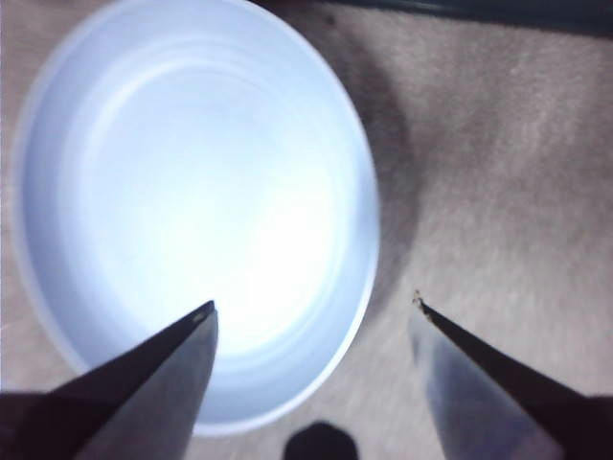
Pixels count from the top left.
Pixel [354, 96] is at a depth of 18.6 cm.
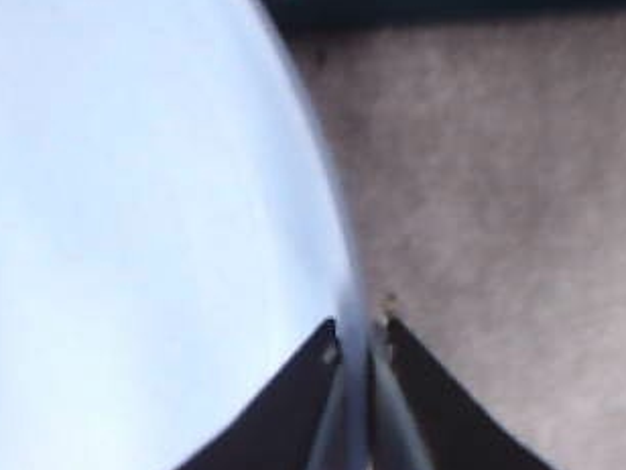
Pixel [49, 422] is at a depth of 18.3 cm.
